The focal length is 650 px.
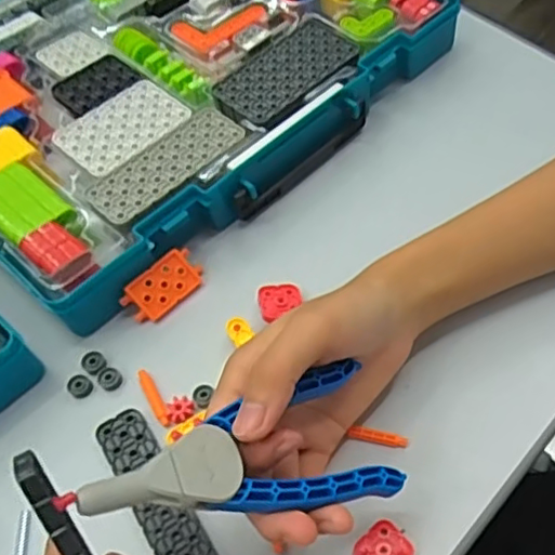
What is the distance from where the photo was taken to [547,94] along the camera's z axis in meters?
0.47

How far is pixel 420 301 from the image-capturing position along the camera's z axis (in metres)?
0.34

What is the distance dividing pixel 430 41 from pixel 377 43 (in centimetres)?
4.4

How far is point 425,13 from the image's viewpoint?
1.580 ft

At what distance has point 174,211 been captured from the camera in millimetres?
411

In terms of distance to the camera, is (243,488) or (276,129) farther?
(276,129)

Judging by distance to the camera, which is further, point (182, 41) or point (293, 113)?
point (182, 41)

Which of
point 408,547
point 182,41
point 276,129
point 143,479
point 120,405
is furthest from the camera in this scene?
point 182,41

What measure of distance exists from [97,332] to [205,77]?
0.19m

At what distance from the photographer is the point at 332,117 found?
0.46 meters

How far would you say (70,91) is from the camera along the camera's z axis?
0.47 m

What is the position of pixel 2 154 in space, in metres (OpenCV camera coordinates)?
(-0.163, -0.075, 0.449)

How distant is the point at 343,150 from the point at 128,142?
0.14 meters

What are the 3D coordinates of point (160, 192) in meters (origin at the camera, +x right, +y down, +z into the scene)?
(-0.065, -0.050, 0.415)

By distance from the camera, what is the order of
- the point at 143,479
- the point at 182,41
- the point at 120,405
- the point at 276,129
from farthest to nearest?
the point at 182,41 → the point at 276,129 → the point at 120,405 → the point at 143,479

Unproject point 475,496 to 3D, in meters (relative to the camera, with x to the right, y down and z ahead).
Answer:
(0.105, 0.116, 0.327)

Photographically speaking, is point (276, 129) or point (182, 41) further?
point (182, 41)

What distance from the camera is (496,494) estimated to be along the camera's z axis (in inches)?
12.84

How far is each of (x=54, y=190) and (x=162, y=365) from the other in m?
0.13

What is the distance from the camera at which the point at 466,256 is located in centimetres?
34.7

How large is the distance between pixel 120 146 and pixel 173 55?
0.293 feet

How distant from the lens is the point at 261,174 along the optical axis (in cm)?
43.1

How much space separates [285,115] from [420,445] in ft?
0.75
